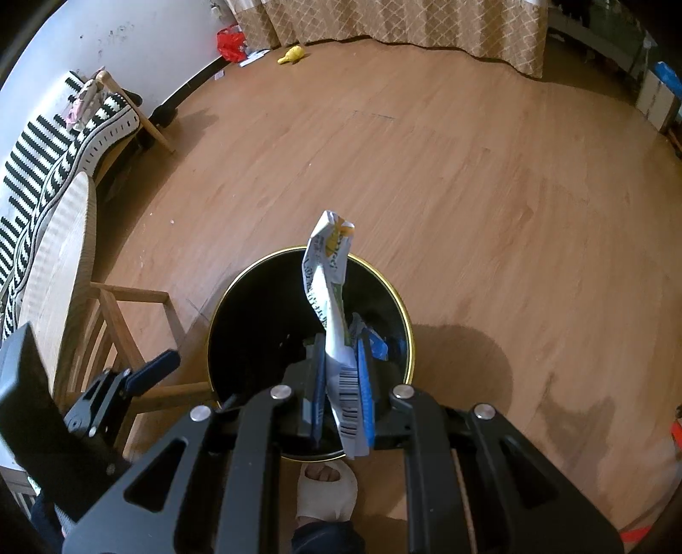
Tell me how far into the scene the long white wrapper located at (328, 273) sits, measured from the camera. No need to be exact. 12cm
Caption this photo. Gripper holding a wrapper over a black bin
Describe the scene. A black gripper holds a crumpled white wrapper over a round black bin with a gold rim, on a wood-look floor. To the left are a wooden table or stool and a seat with a black-and-white patterned cover, and a tan patterned curtain hangs at the back. A foot in a white slipper shows just below the bin.
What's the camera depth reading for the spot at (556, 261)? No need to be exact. 44cm
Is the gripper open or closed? The gripper is closed on a crumpled wrapper.
